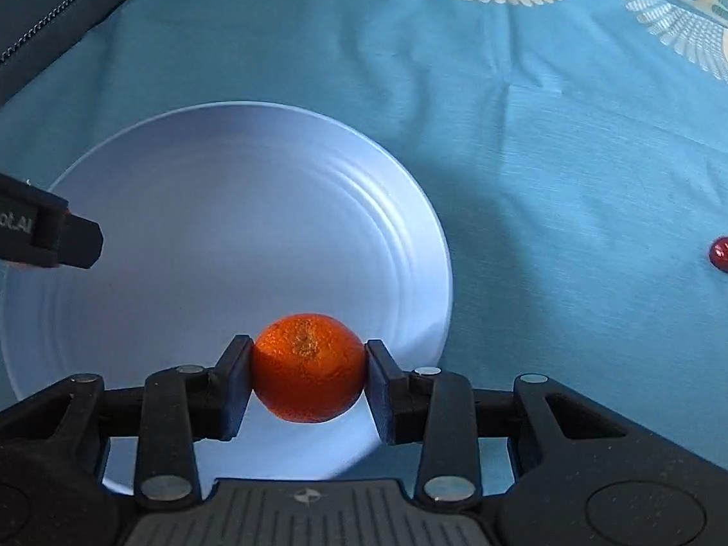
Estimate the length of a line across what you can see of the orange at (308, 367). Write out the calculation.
Actual size ≈ 3.0 cm
Edges: (308, 313), (308, 422)
Apparent size = 422 - 313 = 109 px
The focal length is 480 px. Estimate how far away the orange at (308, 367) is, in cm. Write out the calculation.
Distance from the camera = focal length × actual size / apparent size = 480 × 3.0 / 109 = 13.2 cm
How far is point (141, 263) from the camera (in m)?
0.22
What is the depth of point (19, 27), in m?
0.29
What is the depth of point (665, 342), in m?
0.19
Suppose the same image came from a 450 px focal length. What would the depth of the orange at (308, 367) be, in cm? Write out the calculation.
Distance from the camera = focal length × actual size / apparent size = 450 × 3.0 / 109 = 12.4 cm
